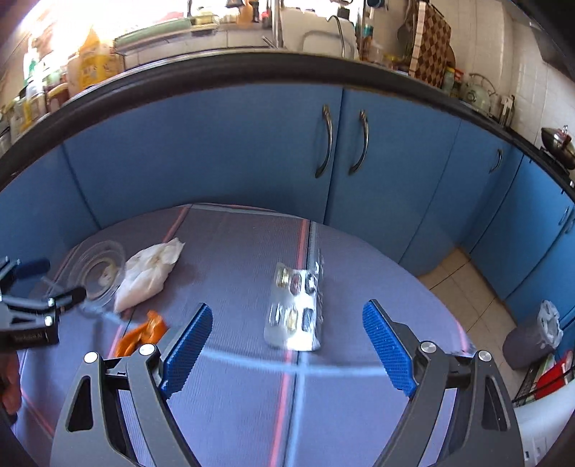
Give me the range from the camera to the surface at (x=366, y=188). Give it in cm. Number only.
39.3

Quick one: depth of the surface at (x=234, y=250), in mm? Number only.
214

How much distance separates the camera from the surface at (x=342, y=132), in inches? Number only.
11.4

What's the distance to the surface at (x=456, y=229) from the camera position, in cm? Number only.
78.3

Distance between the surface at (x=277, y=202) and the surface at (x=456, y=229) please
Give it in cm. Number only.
90.2

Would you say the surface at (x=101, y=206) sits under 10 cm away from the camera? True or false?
false

